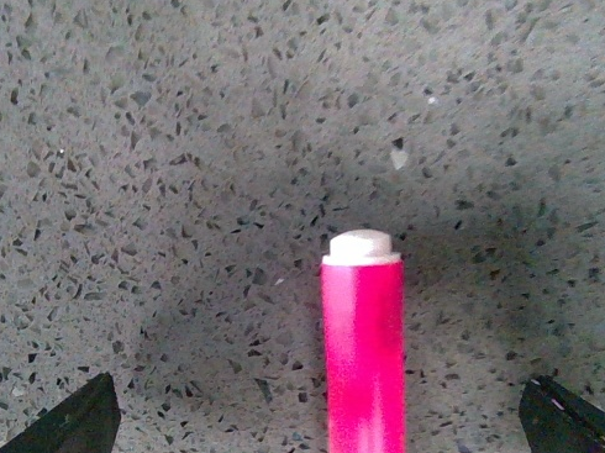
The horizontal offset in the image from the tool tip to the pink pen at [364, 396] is 1.0cm right.
